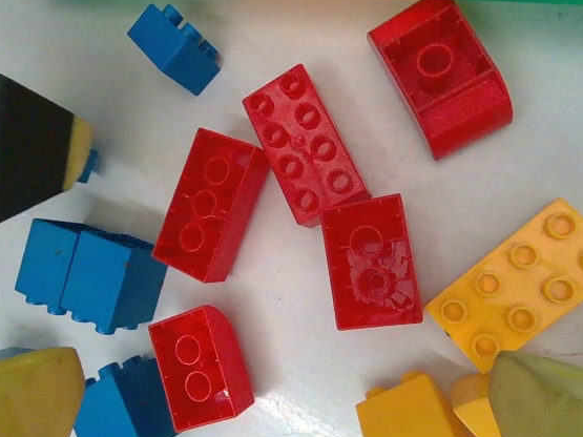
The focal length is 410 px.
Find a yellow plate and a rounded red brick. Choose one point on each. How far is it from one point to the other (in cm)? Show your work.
Yellow plate: at (524, 281), depth ~ 14.9 cm
Rounded red brick: at (199, 365), depth ~ 18.0 cm
Gap across the image ~ 13.1 cm
Depth gap = 18.0 - 14.9 = 3.1 cm
Total distance = sqrt(gap across the image**2 + depth gap**2) = sqrt(13.1**2 + 3.1**2) = 13.5 cm
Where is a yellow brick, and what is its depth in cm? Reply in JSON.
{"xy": [409, 428], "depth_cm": 14.5}
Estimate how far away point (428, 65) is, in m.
0.161
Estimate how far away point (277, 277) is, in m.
0.193
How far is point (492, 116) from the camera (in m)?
0.153
